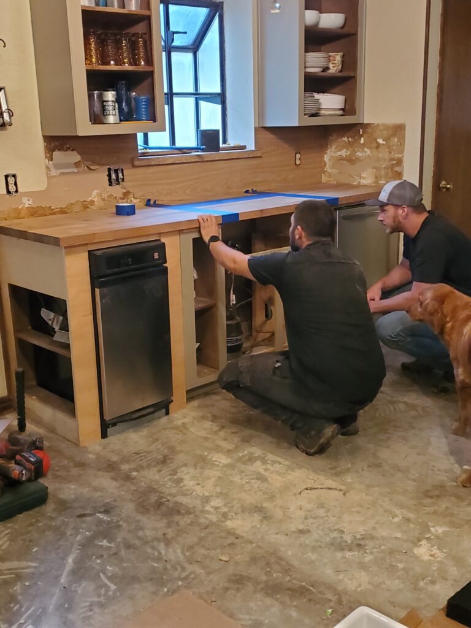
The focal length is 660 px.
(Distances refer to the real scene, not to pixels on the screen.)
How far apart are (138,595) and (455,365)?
151 cm

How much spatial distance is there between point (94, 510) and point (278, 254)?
1.23 m

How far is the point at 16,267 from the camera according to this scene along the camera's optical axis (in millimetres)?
3035

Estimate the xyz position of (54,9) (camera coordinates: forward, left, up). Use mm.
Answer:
(2979, 818, 1374)

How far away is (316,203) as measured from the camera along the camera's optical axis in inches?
103

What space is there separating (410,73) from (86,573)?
3448mm

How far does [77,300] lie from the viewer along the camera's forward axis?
2.76m

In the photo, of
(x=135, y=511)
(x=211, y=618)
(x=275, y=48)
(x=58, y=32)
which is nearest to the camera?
(x=211, y=618)

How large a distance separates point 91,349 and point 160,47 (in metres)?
1.56

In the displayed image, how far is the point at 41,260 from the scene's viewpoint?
9.36ft

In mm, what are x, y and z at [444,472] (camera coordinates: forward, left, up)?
(2627, -831, -631)

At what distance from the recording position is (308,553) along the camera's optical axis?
2.14 m

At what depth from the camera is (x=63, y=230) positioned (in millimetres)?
2824

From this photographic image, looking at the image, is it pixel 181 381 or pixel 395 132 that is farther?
pixel 395 132

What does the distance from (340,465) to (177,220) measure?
1.31 m

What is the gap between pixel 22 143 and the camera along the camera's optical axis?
316 cm

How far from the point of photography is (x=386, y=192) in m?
3.26

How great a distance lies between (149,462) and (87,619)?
0.91 metres

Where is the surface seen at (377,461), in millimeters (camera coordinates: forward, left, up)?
(2725, -586, -609)

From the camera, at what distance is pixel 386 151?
435 cm

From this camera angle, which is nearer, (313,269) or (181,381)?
(313,269)

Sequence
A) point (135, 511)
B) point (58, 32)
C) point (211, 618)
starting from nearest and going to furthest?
point (211, 618) → point (135, 511) → point (58, 32)

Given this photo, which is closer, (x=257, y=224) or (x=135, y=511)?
(x=135, y=511)
